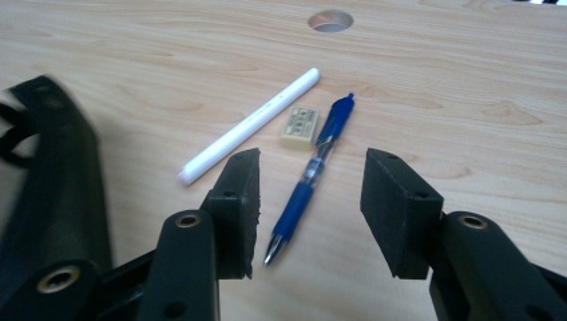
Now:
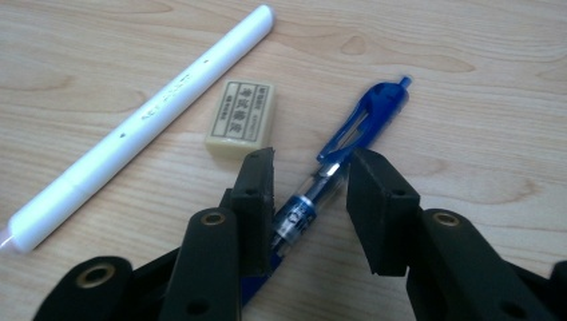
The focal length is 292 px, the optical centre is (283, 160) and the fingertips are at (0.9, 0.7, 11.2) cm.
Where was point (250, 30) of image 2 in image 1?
[305, 81]
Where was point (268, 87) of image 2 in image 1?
[315, 111]
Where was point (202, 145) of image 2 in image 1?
[276, 141]
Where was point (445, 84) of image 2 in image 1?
[423, 115]
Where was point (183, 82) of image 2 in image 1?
[267, 107]
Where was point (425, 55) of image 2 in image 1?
[412, 98]
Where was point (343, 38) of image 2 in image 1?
[361, 87]
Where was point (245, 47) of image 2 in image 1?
[302, 90]
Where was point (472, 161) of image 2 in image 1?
[434, 156]
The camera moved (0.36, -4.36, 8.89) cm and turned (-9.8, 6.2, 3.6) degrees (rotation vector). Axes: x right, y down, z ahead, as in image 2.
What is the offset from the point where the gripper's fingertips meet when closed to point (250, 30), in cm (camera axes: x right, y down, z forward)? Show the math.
Same point in image 1: (305, 81)
Lens distortion: small
Corrected for the turn = (305, 81) rotated by (9.8, -6.2, -3.6) degrees = (267, 24)
Shift in x = 267 - 250 = 17 px
Pixels from centre = 267 - 283 = -16 px
Depth = (focal length * move right - pixels from centre * move ahead) / shift = (292 * 0.36 - (-16) * 8.89) / 17 = (105.12 - (-142.24)) / 17 = 247.36 / 17 = 14.6 cm
Right of the camera = (x - centre x) * depth / focal length = (250 - 283) * 14.6 / 292 = -1.7 cm
Down from the camera = (y - centre y) * depth / focal length = (30 - 160) * 14.6 / 292 = -6.5 cm
Offset = (right, down, depth) - fingertips = (-1.7, -6.5, 14.6) - (0.9, 0.7, 11.2) = (-2.6, -7.2, 3.4) cm
Would closing now pinch that exact spot? no
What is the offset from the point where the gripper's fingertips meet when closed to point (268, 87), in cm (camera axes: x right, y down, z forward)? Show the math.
Same point in image 1: (315, 111)
Lens distortion: small
Corrected for the turn = (315, 111) rotated by (9.8, -6.2, -3.6) degrees = (279, 57)
Shift in y = 57 - 87 = -30 px
Pixels from centre = 57 - 160 = -103 px
Depth = (focal length * move down - pixels from centre * move ahead) / shift = (292 * (-4.36) - (-103) * 8.89) / (-30) = (-1273.12 - (-915.67)) / (-30) = -357.45 / (-30) = 11.9 cm
Right of the camera = (x - centre x) * depth / focal length = (268 - 283) * 11.9 / 292 = -0.6 cm
Down from the camera = (y - centre y) * depth / focal length = (87 - 160) * 11.9 / 292 = -3.0 cm
Offset = (right, down, depth) - fingertips = (-0.6, -3.0, 11.9) - (0.9, 0.7, 11.2) = (-1.5, -3.7, 0.7) cm
Would closing now pinch that exact spot? no
